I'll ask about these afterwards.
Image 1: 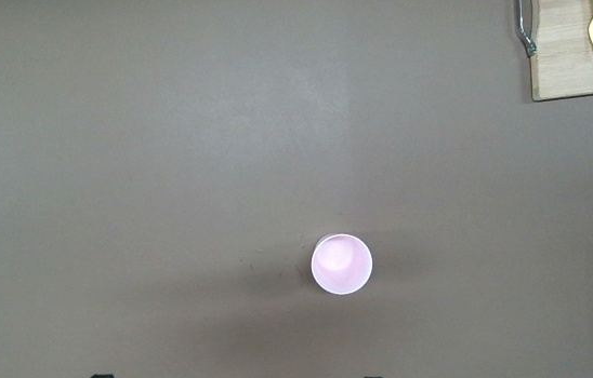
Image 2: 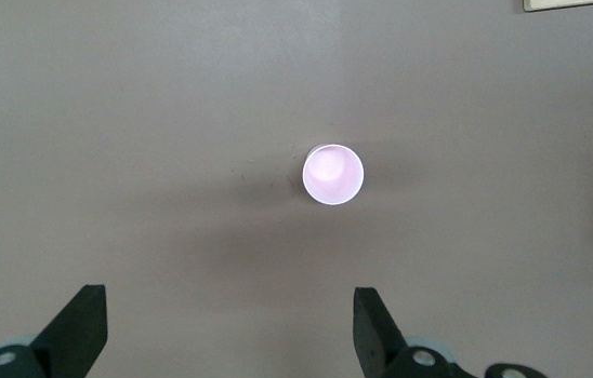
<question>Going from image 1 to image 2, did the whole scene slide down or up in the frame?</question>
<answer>up</answer>
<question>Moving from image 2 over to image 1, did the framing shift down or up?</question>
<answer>up</answer>
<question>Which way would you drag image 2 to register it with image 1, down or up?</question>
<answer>down</answer>
